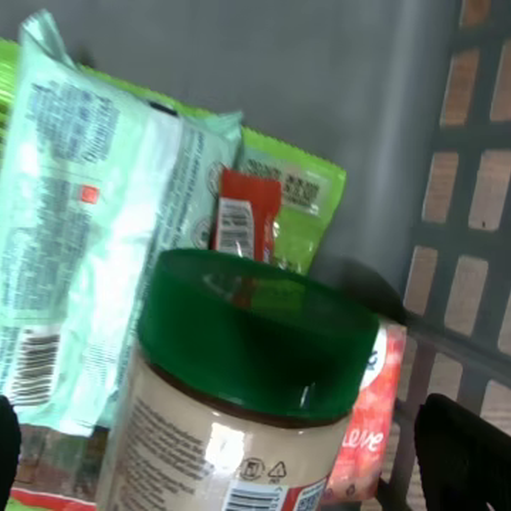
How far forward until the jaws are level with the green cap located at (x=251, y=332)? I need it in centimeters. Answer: Roughly 1.8 cm ahead of the tips.
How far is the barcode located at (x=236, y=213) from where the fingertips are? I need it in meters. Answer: I estimate 0.088 m.
